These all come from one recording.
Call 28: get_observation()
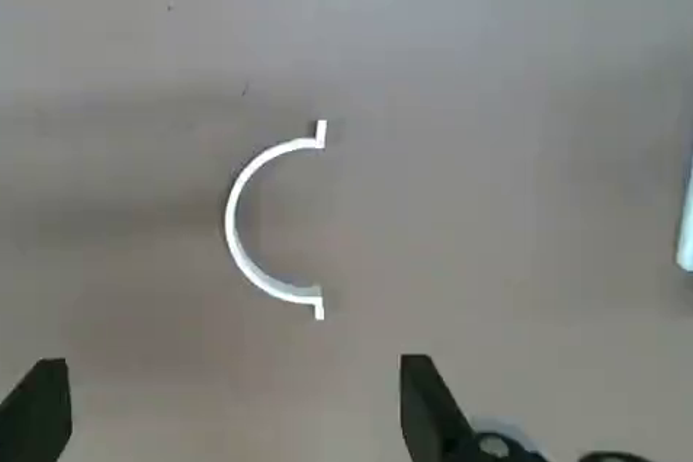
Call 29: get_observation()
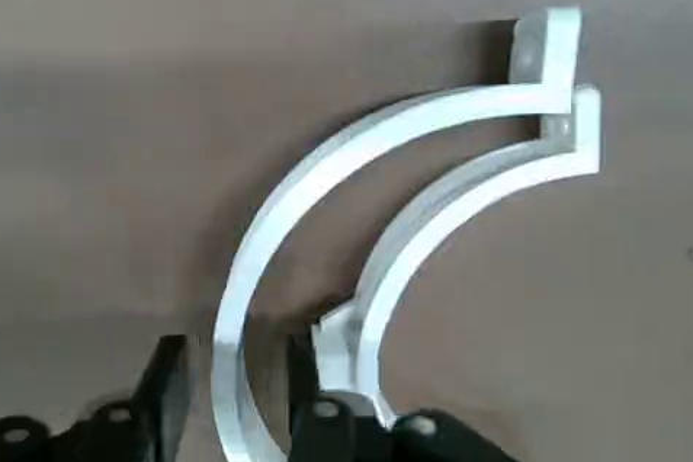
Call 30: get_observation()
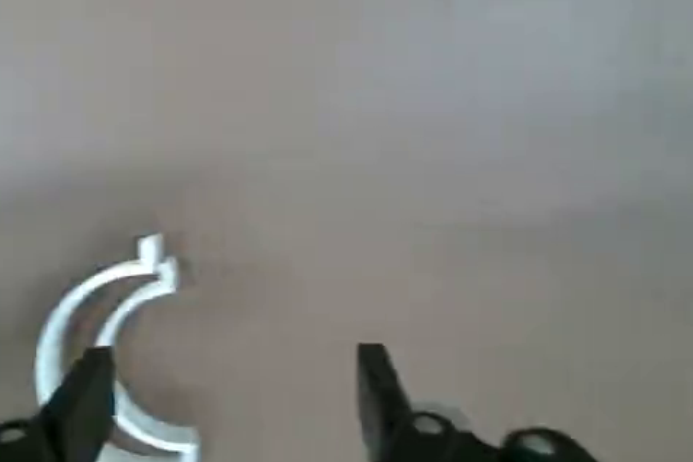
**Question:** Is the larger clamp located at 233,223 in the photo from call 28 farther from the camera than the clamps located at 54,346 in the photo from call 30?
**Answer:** Yep

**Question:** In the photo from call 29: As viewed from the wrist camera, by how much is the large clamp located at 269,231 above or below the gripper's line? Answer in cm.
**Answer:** Up: 3.7 cm

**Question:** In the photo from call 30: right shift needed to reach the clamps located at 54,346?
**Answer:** Nope

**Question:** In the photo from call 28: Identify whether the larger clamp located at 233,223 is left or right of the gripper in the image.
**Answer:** Left

